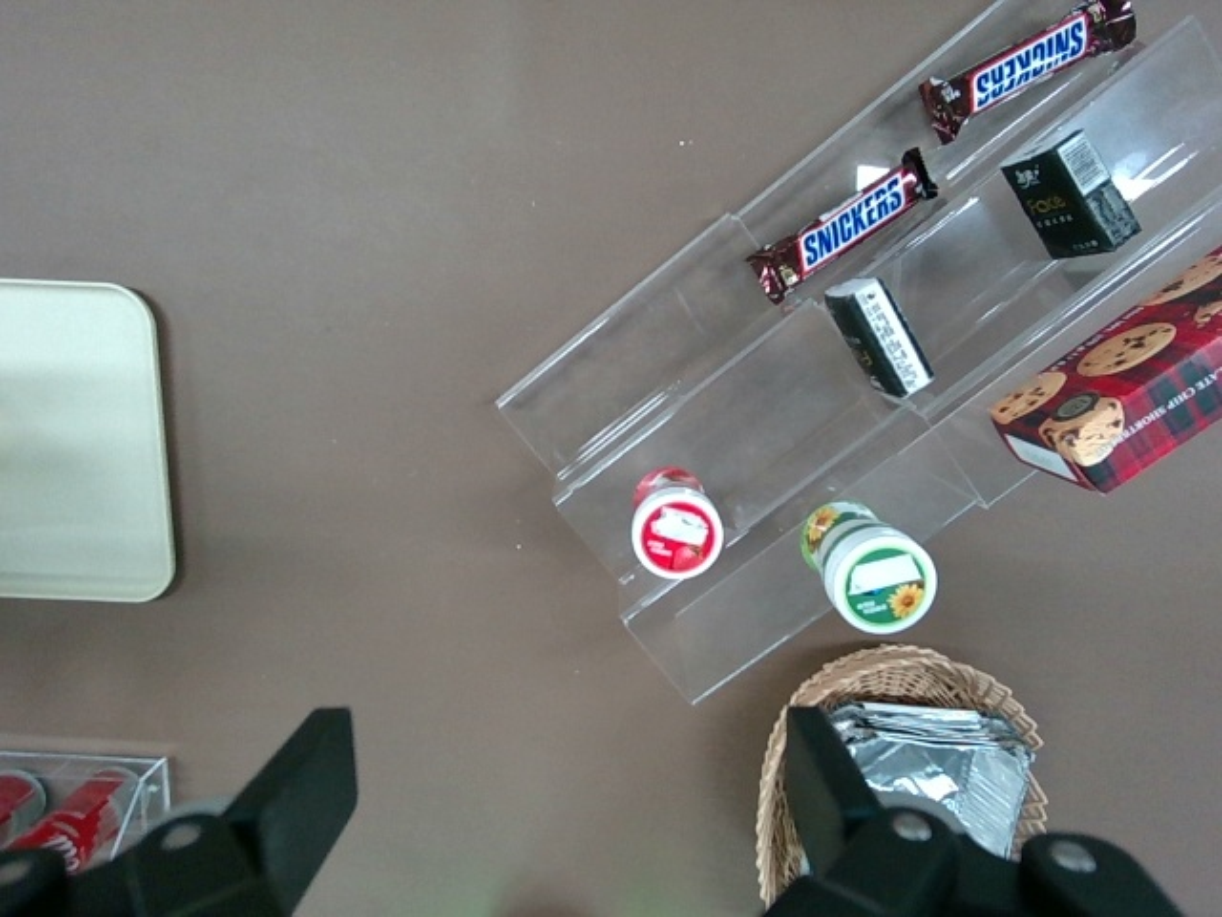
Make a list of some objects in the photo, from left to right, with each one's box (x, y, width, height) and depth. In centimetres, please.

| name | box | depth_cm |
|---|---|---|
| clear plastic tiered shelf | [498, 0, 724, 701] | 58.8 |
| clear plastic bin | [498, 0, 632, 474] | 58.9 |
| clear plastic bin | [554, 19, 668, 558] | 58.1 |
| clear plastic bin | [621, 436, 357, 265] | 55.6 |
| chocolate candy bar | [747, 149, 191, 155] | 50.9 |
| wicker basket | [756, 644, 290, 260] | 61.9 |
| chocolate candy bar | [825, 279, 109, 118] | 43.2 |
| silver foil packet | [829, 703, 206, 155] | 57.7 |

